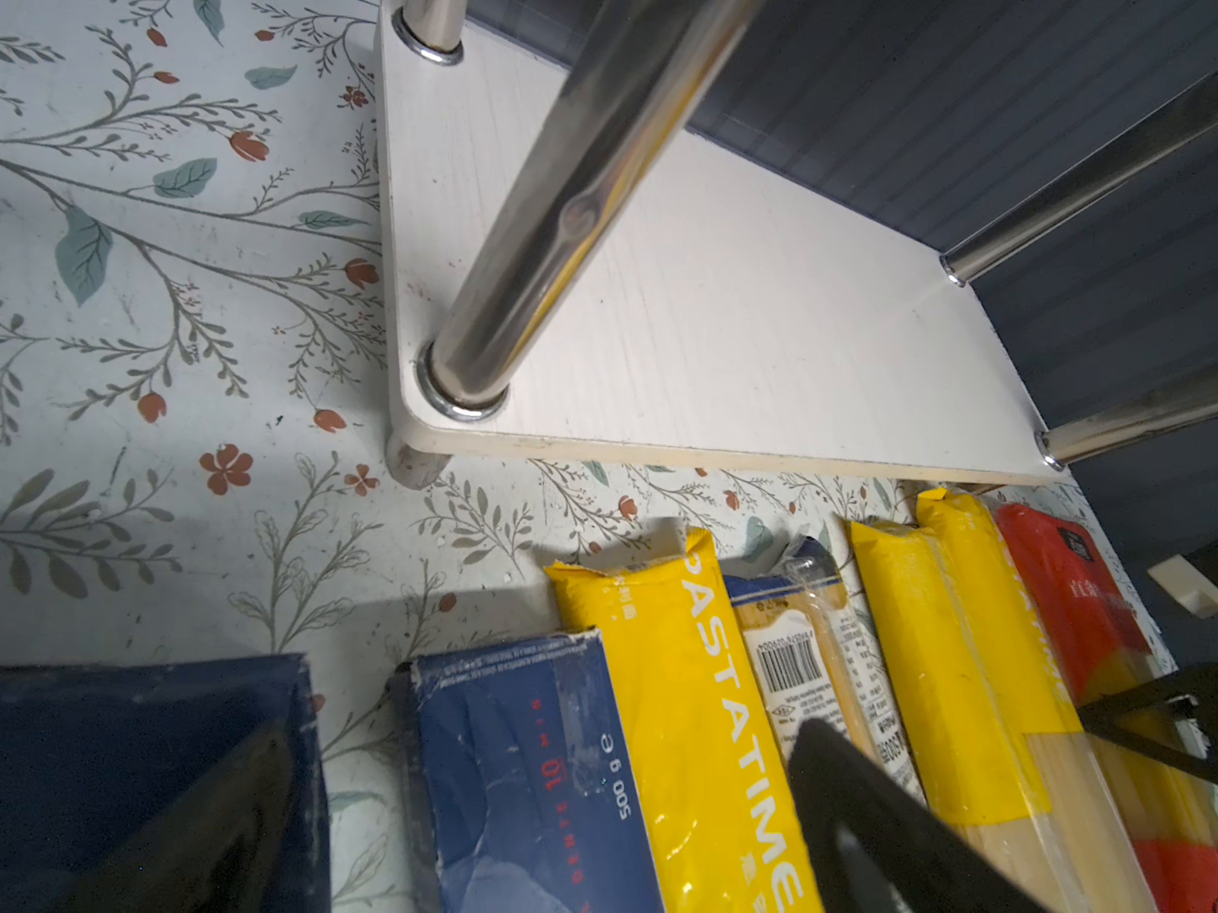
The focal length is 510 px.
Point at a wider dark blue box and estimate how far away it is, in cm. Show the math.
Pixel: (527, 825)
Opposite edges: (408, 804), (630, 770)
Size in pixels = sqrt((630 - 408)**2 + (804 - 770)**2) = 225 px
Real size ~ 7.1 cm
Distance from the camera = focal length * real size / size in pixels = 510 * 7.1 / 225 = 16.1 cm
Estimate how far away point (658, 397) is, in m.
0.204
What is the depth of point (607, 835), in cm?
15.6
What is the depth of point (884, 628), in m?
0.306
